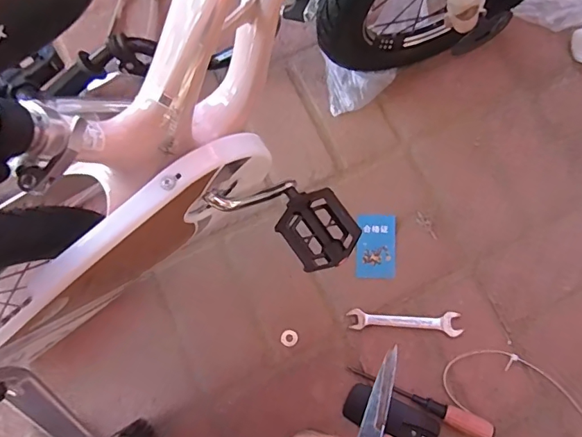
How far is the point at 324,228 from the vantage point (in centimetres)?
52.3

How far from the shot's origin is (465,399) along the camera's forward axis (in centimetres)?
59.4

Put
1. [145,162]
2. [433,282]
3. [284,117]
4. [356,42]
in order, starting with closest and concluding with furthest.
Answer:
[145,162], [356,42], [433,282], [284,117]

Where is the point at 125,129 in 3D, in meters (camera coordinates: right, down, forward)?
(-0.128, -0.070, 0.387)

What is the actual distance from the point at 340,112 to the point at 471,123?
0.641ft

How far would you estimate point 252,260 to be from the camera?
0.67 meters

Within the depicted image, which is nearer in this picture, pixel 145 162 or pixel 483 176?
pixel 145 162

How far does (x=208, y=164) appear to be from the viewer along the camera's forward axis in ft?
1.36

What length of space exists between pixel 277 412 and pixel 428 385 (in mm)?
203

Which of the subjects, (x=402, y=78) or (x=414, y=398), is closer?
(x=414, y=398)

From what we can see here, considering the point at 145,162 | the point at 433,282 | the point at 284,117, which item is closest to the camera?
the point at 145,162

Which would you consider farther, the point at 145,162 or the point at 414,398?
the point at 414,398

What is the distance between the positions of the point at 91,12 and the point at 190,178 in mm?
511

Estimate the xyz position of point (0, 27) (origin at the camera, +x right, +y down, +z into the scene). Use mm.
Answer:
(-131, -87, 232)

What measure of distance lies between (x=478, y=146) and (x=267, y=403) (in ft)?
1.53

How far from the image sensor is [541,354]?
23.28 inches

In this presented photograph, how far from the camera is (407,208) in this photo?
2.133 ft

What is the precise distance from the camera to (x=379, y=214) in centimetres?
65.3

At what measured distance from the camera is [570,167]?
2.118 ft

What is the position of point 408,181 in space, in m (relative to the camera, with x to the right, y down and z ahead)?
(0.173, -0.053, 0.657)

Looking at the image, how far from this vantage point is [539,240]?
622 mm

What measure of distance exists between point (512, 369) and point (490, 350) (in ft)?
0.12

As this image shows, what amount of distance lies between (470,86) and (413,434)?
0.50 m
